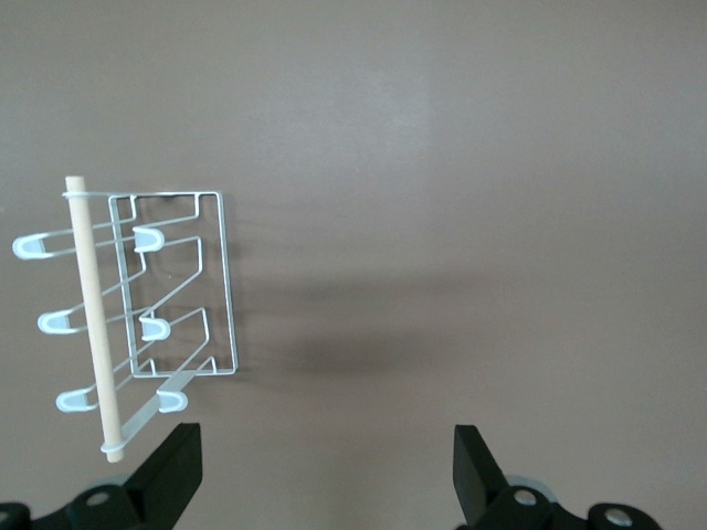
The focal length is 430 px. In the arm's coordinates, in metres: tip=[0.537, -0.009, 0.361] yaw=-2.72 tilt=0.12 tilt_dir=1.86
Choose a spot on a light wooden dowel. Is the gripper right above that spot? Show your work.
Light wooden dowel: pixel (86, 260)
Where the gripper would land: (352, 259)
Error right in the image ≈ -0.210 m
Error up in the image ≈ 0.036 m
Image right, in the arm's axes = (cos(yaw), sin(yaw)) = (cos(-2.72), sin(-2.72)) = (-0.912, -0.409)
Image up, in the arm's axes = (-sin(yaw), cos(yaw)) = (0.409, -0.912)
Move = error right * image right + error up * image up = -0.210 * (-0.912, -0.409) + 0.036 * (0.409, -0.912) = (0.206, 0.053) m
Goal = tip + move = (0.537, -0.009) + (0.206, 0.053) = (0.743, 0.044) m
Distance to move = sqrt(0.206^2 + 0.053^2) = 0.213 m
Lined up (within 0.02 m)? 0.213 >= 0.02, so no
